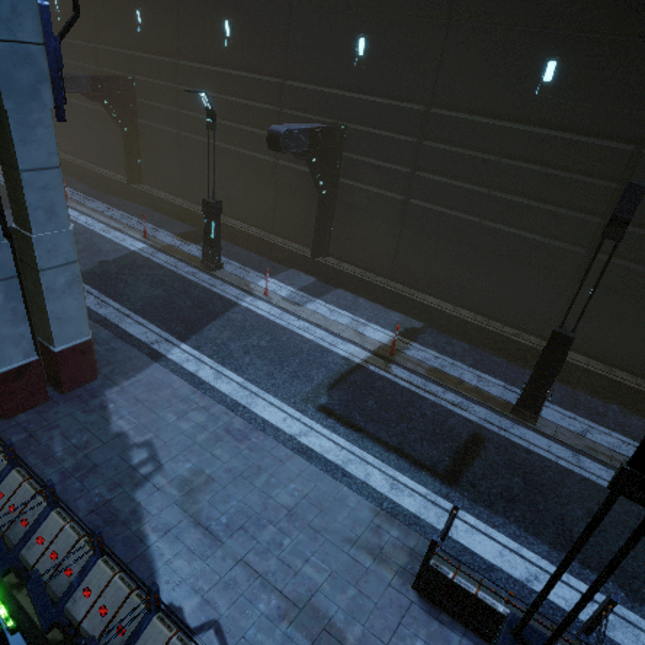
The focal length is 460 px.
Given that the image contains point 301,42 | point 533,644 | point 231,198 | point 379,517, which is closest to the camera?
point 533,644

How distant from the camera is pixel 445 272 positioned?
16.8 metres

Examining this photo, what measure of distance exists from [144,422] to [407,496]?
5647 mm

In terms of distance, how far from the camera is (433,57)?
14.8m

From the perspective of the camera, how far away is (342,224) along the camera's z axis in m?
18.7

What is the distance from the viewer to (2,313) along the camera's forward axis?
27.2ft

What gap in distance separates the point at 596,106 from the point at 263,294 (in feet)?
35.0

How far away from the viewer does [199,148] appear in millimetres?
21570

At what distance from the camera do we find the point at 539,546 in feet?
27.3

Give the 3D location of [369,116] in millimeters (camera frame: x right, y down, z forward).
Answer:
(1576, -6949, 16393)

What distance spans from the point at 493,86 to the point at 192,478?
1349 cm

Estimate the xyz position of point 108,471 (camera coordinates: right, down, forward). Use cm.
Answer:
(-403, 280, 843)

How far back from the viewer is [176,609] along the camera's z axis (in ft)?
21.2

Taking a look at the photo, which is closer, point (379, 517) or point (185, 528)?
point (185, 528)

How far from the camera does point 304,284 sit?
16.7 m

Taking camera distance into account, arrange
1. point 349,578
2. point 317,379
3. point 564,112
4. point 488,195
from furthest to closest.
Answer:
point 488,195 → point 564,112 → point 317,379 → point 349,578

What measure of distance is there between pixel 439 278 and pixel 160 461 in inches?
465

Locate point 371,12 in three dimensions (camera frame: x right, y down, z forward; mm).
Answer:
(1511, -9788, 15487)

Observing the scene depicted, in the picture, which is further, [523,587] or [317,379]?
[317,379]

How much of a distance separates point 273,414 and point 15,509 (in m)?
5.30

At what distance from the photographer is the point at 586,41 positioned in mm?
12612

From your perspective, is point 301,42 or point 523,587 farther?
point 301,42

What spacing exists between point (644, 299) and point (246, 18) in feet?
55.2
